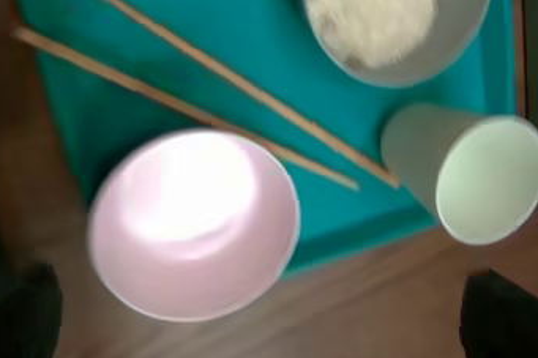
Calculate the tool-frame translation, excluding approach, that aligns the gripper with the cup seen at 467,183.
5.0in to the right, then 4.3in down.
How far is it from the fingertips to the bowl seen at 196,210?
Roughly 9.7in.
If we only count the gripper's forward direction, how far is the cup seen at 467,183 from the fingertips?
Roughly 7.5in.
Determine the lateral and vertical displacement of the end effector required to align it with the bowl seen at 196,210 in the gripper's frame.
1.7in to the left, then 5.3in down.
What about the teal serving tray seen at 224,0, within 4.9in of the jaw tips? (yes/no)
No.
